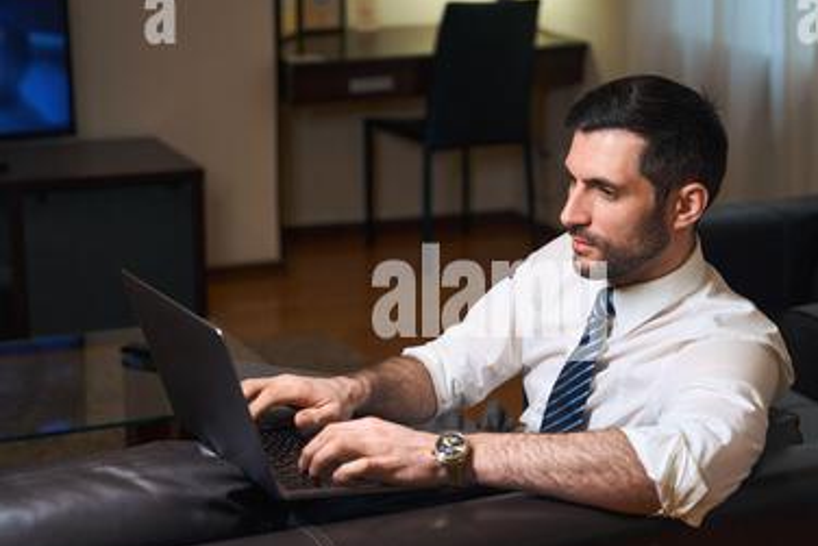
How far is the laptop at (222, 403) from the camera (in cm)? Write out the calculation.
Opposite edges: (123, 269), (363, 493)
True size: about 38.8 cm
Apparent size = sqrt((363 - 123)^2 + (493 - 269)^2) = 328 px
Focal length: about 1710 px
Depth = focal length * true size / apparent size = 1710 * 38.8 / 328 = 202.3 cm
